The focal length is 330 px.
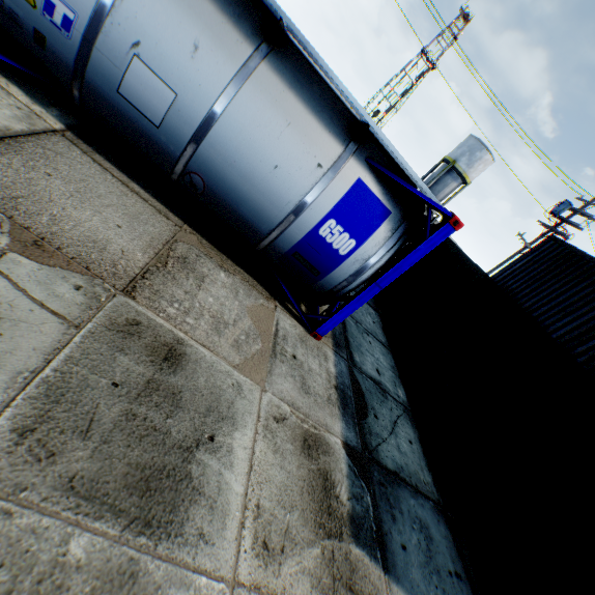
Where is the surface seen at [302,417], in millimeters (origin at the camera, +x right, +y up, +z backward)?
(61, -1569, -4280)

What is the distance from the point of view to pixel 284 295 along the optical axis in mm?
6323

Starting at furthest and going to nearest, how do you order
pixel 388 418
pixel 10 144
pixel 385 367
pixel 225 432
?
pixel 385 367 → pixel 388 418 → pixel 10 144 → pixel 225 432

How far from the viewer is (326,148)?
15.3ft

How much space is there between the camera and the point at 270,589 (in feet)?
8.37

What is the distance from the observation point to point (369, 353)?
7607mm

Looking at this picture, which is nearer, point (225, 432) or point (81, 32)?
point (225, 432)

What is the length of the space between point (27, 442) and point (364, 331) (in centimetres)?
719

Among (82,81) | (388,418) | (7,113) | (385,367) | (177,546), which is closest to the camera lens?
(177,546)

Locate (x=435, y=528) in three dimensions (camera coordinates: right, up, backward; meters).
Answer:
(2.06, -3.45, -4.85)

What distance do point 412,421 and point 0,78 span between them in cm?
863

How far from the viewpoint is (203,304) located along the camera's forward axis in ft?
14.3

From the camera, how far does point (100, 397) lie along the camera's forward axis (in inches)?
102

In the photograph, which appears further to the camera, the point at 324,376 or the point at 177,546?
the point at 324,376

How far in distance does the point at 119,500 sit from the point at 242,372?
6.30 ft

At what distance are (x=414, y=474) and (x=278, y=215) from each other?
15.6 feet

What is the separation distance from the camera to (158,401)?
9.62ft

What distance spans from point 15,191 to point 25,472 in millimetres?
2784

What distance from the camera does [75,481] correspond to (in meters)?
2.12

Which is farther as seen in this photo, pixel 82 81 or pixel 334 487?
pixel 82 81

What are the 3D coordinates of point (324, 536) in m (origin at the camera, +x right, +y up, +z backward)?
(0.28, -2.42, -3.28)

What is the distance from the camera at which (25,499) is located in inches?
74.5

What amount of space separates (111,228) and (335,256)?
3119mm
